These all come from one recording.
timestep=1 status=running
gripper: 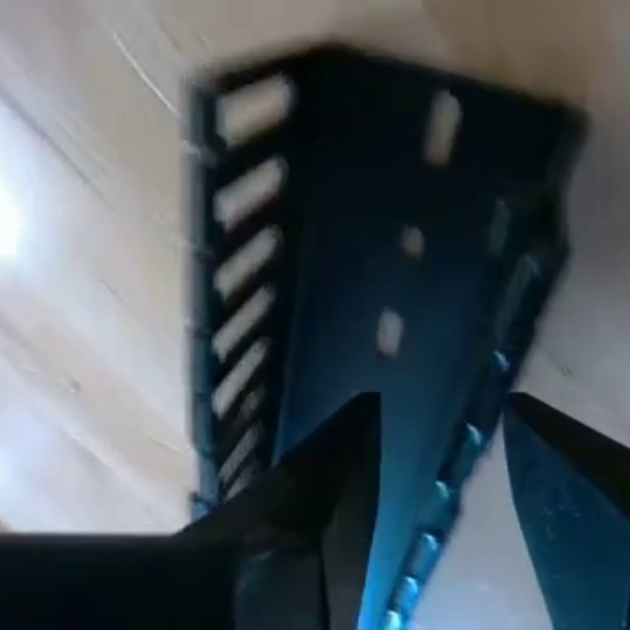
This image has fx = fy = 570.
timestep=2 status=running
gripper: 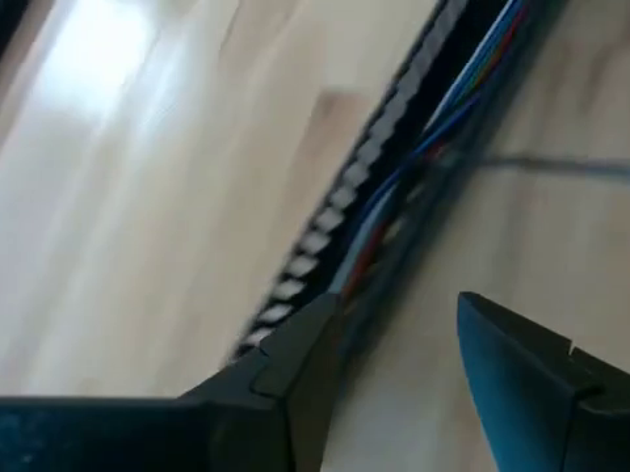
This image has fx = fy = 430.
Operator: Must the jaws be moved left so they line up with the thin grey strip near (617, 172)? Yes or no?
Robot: no
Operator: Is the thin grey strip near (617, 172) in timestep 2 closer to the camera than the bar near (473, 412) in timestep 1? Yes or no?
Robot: no
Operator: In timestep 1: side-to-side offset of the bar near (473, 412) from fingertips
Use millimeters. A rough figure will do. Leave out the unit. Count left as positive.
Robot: -8
